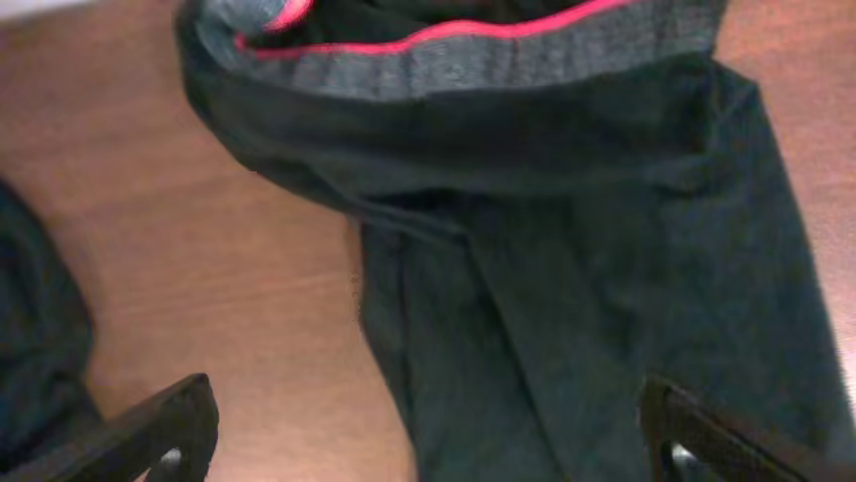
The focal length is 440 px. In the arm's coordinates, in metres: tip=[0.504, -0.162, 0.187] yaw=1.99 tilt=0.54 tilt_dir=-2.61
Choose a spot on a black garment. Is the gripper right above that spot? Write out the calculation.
Black garment: pixel (48, 413)
Going straight down, the gripper lands at: (446, 319)
Error right in the image ≈ -0.255 m
Error up in the image ≈ -0.065 m
Image right, in the arm's axes = (cos(yaw), sin(yaw)) = (cos(1.99), sin(1.99)) = (-0.407, 0.913)
Image up, in the arm's axes = (-sin(yaw), cos(yaw)) = (-0.913, -0.407)
Move = error right * image right + error up * image up = -0.255 * (-0.407, 0.913) + (-0.065) * (-0.913, -0.407) = (0.163, -0.206) m
Target = tip + move = (0.504, -0.162) + (0.163, -0.206) = (0.667, -0.368) m
Distance to move = sqrt(0.163^2 + (-0.206)^2) = 0.263 m
Lined up (within 0.02 m)? 0.263 >= 0.02, so no
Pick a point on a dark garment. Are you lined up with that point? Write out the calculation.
Dark garment: pixel (557, 178)
Going straight down, the gripper lands at: (446, 319)
Error right in the image ≈ 0.066 m
Error up in the image ≈ 0.085 m
Image right, in the arm's axes = (cos(yaw), sin(yaw)) = (cos(1.99), sin(1.99)) = (-0.407, 0.913)
Image up, in the arm's axes = (-sin(yaw), cos(yaw)) = (-0.913, -0.407)
Move = error right * image right + error up * image up = 0.066 * (-0.407, 0.913) + 0.085 * (-0.913, -0.407) = (-0.104, 0.026) m
Target = tip + move = (0.504, -0.162) + (-0.104, 0.026) = (0.400, -0.136) m
Distance to move = sqrt((-0.104)^2 + 0.026^2) = 0.107 m
Lined up (within 0.02 m)? 0.107 >= 0.02, so no
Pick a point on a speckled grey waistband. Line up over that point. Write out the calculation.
Speckled grey waistband: pixel (646, 31)
Going straight down, the gripper lands at: (446, 319)
Error right in the image ≈ 0.119 m
Error up in the image ≈ 0.174 m
Image right, in the arm's axes = (cos(yaw), sin(yaw)) = (cos(1.99), sin(1.99)) = (-0.407, 0.913)
Image up, in the arm's axes = (-sin(yaw), cos(yaw)) = (-0.913, -0.407)
Move = error right * image right + error up * image up = 0.119 * (-0.407, 0.913) + 0.174 * (-0.913, -0.407) = (-0.207, 0.038) m
Target = tip + move = (0.504, -0.162) + (-0.207, 0.038) = (0.297, -0.124) m
Distance to move = sqrt((-0.207)^2 + 0.038^2) = 0.210 m
Lined up already (within 0.02 m)? 0.210 >= 0.02, so no
